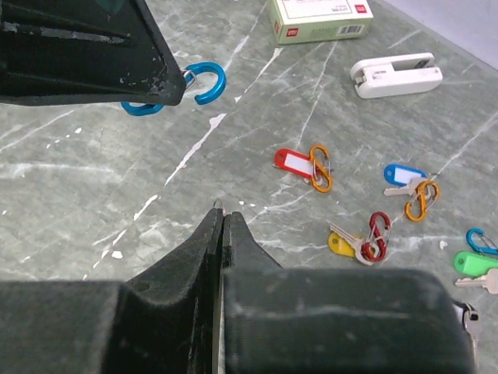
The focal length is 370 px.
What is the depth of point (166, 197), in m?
0.348
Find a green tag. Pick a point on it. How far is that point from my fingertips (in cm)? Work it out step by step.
Where the fingertips would meet: at (232, 215), depth ~ 14.9 cm
Green tag: at (473, 264), depth ~ 36.2 cm
Ahead = object depth - fingertip depth = 36.2 - 14.9 = 21.3 cm
Right of the fingertips ~ 23.2 cm
Down from the fingertips ~ 7.4 cm
Straight-line distance = sqrt(ahead**2 + right**2 + down**2) = sqrt(21.3**2 + 23.2**2 + 7.4**2) = 32.4 cm
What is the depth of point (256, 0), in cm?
46.2
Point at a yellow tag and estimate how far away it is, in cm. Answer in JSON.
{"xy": [339, 246], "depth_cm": 35.3}
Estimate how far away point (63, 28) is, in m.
0.117
